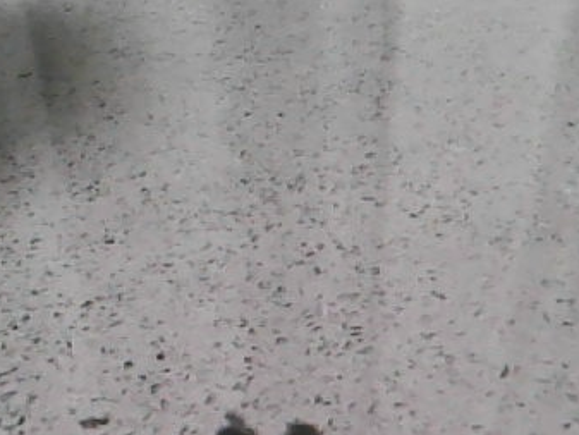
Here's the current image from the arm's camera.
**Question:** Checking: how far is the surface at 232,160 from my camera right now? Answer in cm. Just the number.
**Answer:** 26.2

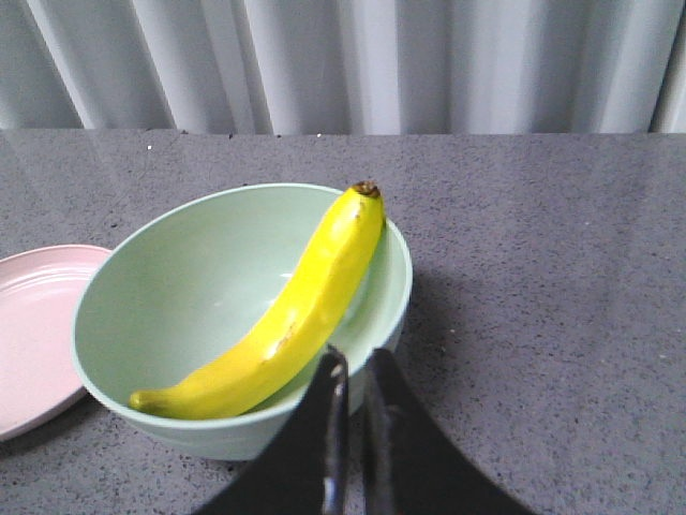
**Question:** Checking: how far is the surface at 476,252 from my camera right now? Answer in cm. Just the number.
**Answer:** 44.5

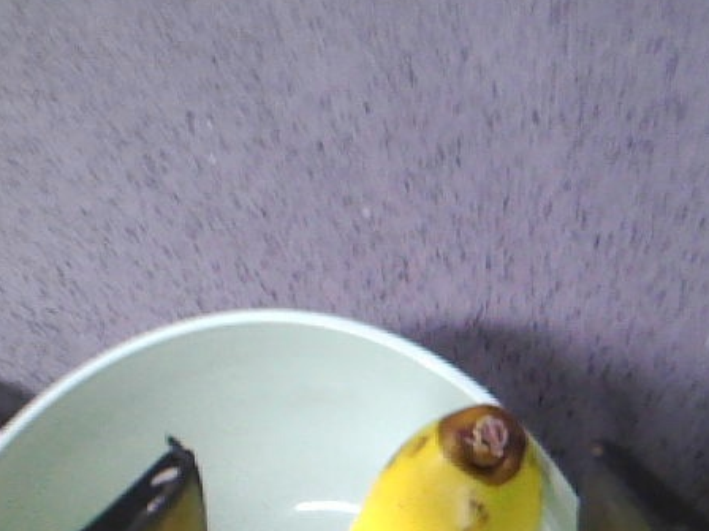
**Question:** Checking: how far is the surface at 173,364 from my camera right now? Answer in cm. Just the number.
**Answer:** 22.3

